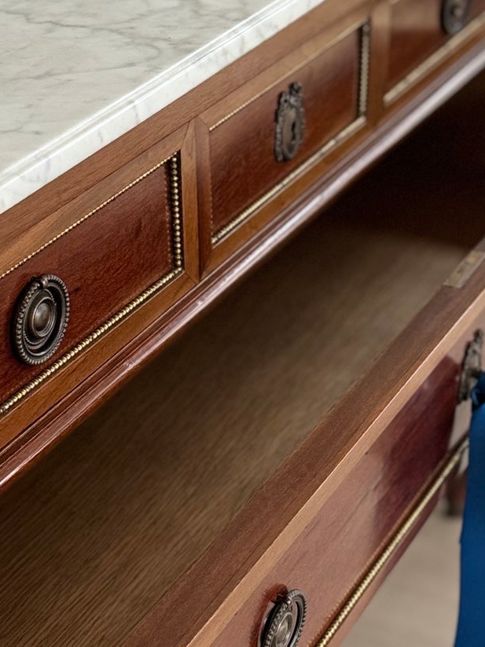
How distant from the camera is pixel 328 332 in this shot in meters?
1.17

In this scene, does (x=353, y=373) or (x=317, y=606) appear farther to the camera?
(x=353, y=373)

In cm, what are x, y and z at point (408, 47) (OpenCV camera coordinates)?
(13, -22, 121)

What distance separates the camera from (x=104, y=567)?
886 mm

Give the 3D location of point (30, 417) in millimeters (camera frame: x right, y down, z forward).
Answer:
(-115, 51, 782)

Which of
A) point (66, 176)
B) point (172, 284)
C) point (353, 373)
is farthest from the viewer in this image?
point (353, 373)

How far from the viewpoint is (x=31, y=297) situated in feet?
2.46

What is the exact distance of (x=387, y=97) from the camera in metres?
1.18

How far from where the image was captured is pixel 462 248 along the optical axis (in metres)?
1.32

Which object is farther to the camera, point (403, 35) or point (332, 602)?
point (403, 35)

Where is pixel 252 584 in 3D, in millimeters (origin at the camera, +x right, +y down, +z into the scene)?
(5, 130, 717)

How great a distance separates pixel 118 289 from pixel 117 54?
13 centimetres

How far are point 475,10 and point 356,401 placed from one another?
62 centimetres

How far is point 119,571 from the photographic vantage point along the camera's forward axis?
882 millimetres

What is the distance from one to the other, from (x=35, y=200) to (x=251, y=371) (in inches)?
15.8

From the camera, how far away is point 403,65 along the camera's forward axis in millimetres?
1209

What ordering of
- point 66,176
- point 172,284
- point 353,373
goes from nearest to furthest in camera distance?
point 66,176
point 172,284
point 353,373

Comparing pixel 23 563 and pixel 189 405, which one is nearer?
pixel 23 563

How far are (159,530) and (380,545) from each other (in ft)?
0.47

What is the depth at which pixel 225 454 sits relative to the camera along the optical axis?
1.00 m

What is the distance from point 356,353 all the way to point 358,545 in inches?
10.5

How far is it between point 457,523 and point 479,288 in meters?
0.70

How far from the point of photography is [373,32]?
112 centimetres
